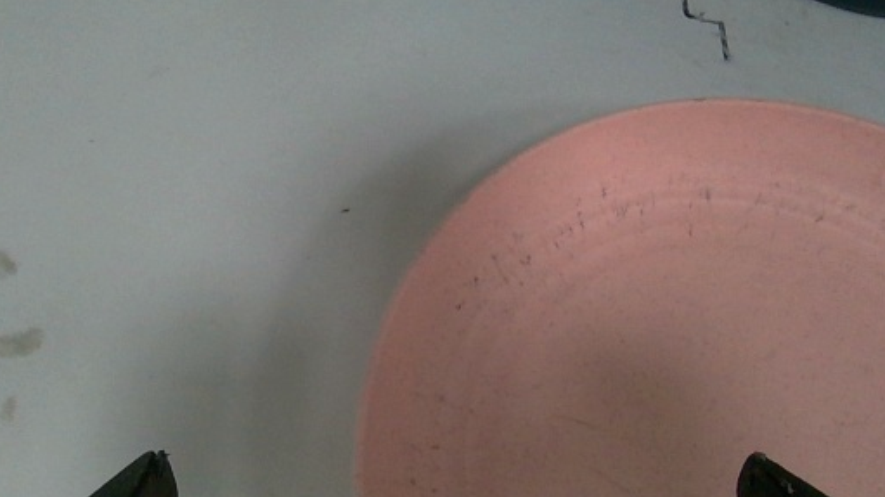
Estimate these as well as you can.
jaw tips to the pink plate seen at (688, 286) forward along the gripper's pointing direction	4.6in
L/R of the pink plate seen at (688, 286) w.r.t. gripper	Right
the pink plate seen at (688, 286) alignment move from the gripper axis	Right: 3.5in / down: 1.3in
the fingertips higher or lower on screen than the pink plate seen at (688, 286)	Lower
